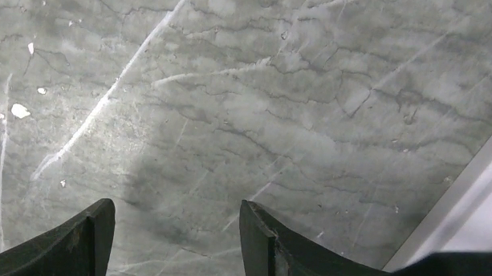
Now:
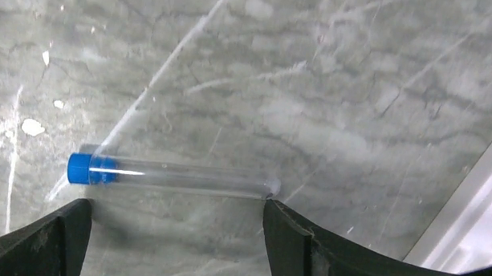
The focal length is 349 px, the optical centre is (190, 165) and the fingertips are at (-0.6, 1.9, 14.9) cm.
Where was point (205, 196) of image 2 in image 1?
[173, 187]
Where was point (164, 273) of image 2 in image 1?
[135, 259]
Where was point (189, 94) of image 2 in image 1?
[157, 86]
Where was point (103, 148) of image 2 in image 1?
[80, 134]
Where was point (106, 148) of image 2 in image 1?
[82, 133]
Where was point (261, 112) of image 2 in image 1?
[225, 107]
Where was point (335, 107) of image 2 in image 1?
[301, 105]
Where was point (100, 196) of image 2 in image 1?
[77, 178]
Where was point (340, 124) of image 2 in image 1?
[307, 123]
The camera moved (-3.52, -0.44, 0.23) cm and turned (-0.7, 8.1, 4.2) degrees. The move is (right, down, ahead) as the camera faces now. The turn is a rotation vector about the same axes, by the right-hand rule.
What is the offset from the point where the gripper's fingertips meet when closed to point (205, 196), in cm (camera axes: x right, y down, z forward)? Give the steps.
Same point in image 1: (173, 187)
Lens distortion: small
Corrected for the turn = (173, 187) rotated by (0.7, -8.1, -4.2) degrees = (124, 186)
Disparity in x = 124 − 205 = -81 px
Pixels from centre = 124 − 190 = -66 px
Depth = (focal length × move right − pixels from centre × move ahead) ÷ disparity = (349 × (-3.52) − (-66) × 0.23) ÷ (-81) = (-1228.48 − (-15.18)) ÷ (-81) = -1213.3 ÷ (-81) = 15.0 cm
Right of the camera = (x − centre x) × depth ÷ focal length = (205 − 190) × 15.0 ÷ 349 = 0.6 cm
Down from the camera = (y − centre y) × depth ÷ focal length = (196 − 165) × 15.0 ÷ 349 = 1.3 cm
From the fingertips = (right, down, depth) − fingertips = (0.6, 1.3, 15.0) − (-0.6, 1.9, 14.9) = (1.2, -0.6, 0.1) cm
Would the fingertips close on that exact spot? yes
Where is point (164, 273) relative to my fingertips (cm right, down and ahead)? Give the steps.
Same point in image 1: (135, 259)
Lens distortion: small
Corrected for the turn = (135, 259) rotated by (0.7, -8.1, -4.2) degrees = (90, 263)
Disparity in x = 90 − 164 = -74 px
Pixels from centre = 90 − 190 = -100 px
Depth = (focal length × move right − pixels from centre × move ahead) ÷ disparity = (349 × (-3.52) − (-100) × 0.23) ÷ (-74) = (-1228.48 − (-23)) ÷ (-74) = -1205.48 ÷ (-74) = 16.3 cm
Right of the camera = (x − centre x) × depth ÷ focal length = (164 − 190) × 16.3 ÷ 349 = -1.2 cm
Down from the camera = (y − centre y) × depth ÷ focal length = (273 − 165) × 16.3 ÷ 349 = 5.0 cm
From the fingertips = (right, down, depth) − fingertips = (-1.2, 5.0, 16.3) − (-0.6, 1.9, 14.9) = (-0.6, 3.1, 1.4) cm
Would the fingertips close on that exact spot? no
